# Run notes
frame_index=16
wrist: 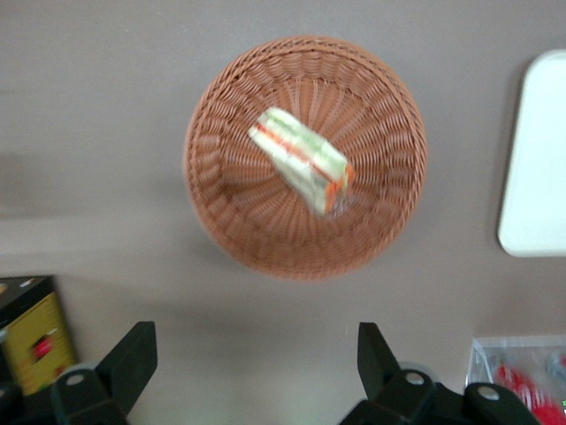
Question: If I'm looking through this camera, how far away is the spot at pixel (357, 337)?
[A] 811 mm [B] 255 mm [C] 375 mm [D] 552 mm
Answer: D

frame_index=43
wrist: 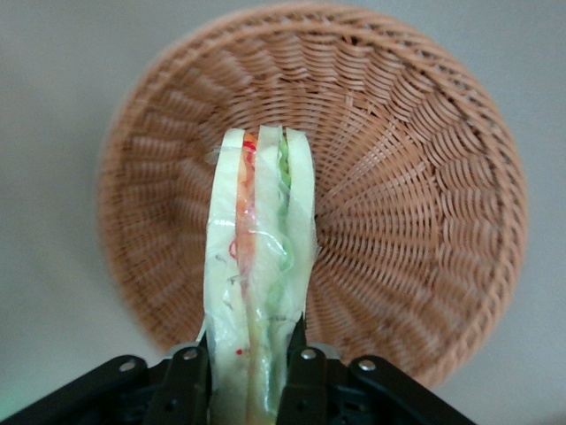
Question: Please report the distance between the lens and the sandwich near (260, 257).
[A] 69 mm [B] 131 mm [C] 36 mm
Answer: B

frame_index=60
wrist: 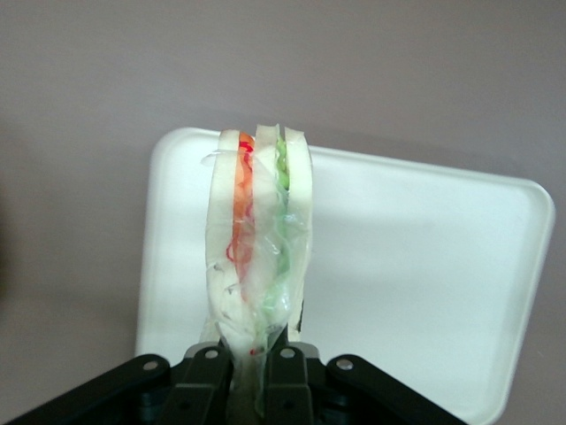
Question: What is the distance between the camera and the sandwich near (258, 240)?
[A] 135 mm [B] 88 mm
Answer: A

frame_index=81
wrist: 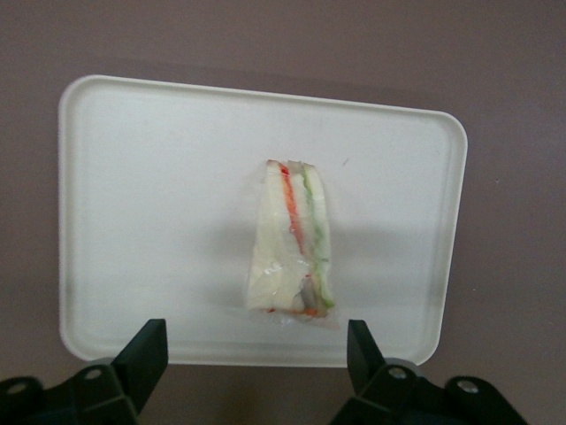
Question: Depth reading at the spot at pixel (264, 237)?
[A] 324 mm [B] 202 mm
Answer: A

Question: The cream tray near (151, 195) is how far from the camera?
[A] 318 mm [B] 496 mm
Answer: A

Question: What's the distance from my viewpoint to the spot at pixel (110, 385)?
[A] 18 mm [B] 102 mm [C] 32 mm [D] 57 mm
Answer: B

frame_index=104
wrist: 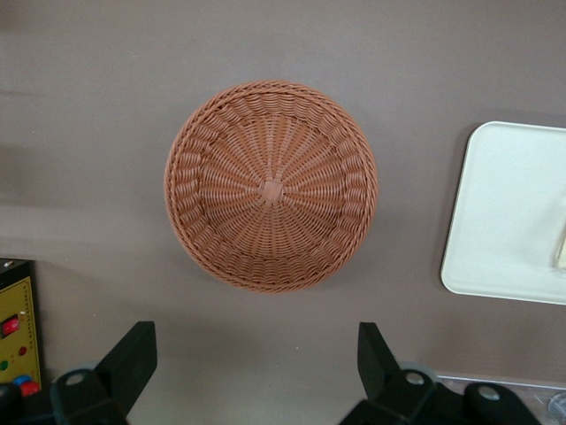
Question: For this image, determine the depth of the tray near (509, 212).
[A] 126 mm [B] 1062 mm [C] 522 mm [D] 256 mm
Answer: C

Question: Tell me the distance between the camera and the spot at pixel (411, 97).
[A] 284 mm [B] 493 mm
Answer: B

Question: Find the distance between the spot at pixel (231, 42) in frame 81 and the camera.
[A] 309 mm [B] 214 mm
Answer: A

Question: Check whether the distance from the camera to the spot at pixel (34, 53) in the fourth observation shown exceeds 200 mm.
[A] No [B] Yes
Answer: B

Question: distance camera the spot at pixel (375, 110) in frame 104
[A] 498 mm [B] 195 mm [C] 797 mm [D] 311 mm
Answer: A

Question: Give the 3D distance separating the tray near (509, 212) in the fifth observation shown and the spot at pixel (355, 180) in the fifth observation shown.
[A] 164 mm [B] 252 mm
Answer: B

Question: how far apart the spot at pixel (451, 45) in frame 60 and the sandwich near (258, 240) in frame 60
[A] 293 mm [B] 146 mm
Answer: A

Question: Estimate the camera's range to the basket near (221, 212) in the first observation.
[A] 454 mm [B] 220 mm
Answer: A

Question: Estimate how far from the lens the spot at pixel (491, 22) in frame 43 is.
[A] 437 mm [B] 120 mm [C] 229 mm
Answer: C

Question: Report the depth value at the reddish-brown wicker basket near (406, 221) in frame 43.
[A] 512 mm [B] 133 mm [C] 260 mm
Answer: C

